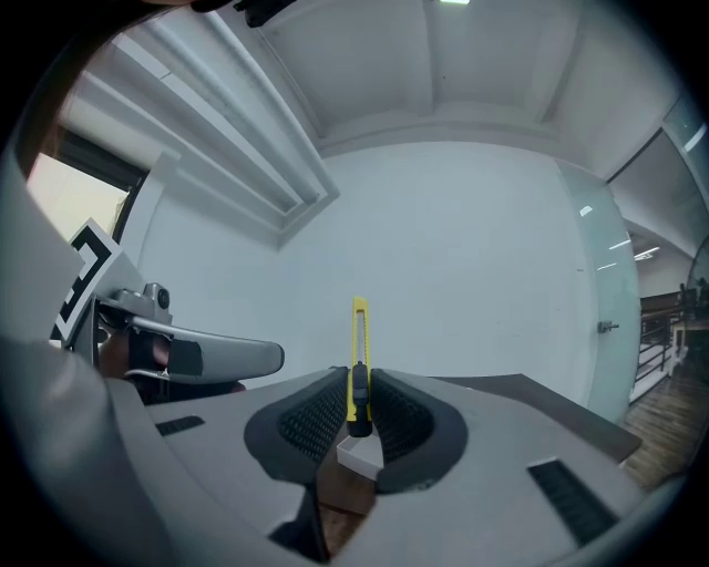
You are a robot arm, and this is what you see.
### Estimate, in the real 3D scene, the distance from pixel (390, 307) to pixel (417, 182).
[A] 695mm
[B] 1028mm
B

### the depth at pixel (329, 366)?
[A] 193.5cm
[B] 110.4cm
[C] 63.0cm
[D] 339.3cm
B

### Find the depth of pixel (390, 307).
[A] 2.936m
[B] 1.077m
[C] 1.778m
B

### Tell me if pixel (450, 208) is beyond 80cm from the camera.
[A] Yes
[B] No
A

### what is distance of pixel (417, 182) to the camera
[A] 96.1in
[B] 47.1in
B

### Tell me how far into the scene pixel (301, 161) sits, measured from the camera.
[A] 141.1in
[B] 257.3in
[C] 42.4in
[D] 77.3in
C

